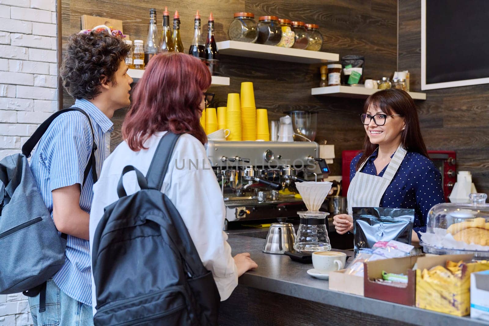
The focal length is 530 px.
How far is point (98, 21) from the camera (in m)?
2.90
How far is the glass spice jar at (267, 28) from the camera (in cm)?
337.1
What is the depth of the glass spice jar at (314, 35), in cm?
364.1
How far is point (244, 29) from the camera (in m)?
3.31
